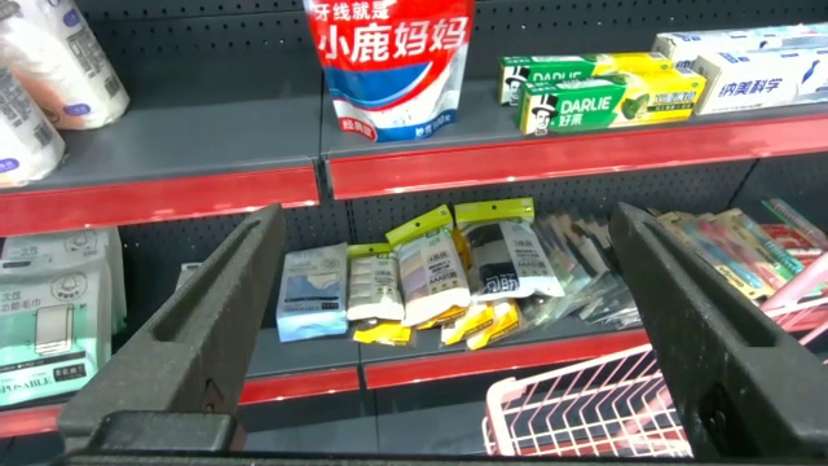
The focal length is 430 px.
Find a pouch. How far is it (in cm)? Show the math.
Location: (387, 64)
Endpoints: (324, 71), (463, 71)
Apparent size = 463 - 324 = 139 px
Real size ≈ 13.1 cm
Depth = focal length × real size / apparent size = 430 × 13.1 / 139 = 40.5 cm
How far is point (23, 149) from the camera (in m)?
0.38
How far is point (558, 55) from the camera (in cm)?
65.0
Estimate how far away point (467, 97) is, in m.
0.49
